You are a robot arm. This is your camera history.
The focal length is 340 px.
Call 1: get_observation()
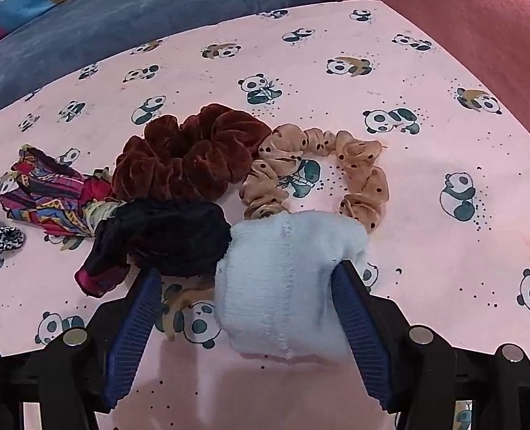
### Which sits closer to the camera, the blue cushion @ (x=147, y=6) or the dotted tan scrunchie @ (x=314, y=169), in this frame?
the dotted tan scrunchie

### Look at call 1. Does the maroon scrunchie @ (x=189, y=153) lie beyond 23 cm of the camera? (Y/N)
N

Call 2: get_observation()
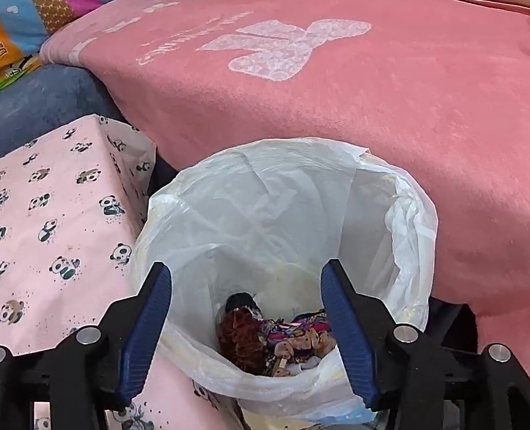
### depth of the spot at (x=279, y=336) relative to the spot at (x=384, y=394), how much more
29.2 cm

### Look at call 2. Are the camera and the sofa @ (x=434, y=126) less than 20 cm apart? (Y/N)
N

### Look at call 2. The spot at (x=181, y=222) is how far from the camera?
32.5 cm

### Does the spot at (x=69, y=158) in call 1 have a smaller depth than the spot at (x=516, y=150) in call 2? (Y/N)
Y

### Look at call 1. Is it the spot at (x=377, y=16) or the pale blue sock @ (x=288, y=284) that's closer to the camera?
the pale blue sock @ (x=288, y=284)

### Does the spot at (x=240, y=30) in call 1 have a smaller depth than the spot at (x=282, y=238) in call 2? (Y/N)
Y

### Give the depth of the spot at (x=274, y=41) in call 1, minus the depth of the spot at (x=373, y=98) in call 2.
-8.2 cm

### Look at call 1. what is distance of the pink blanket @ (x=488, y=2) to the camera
26.8 cm

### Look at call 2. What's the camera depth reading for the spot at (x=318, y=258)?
44.3 cm

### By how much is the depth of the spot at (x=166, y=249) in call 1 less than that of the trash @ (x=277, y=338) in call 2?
23.3 cm

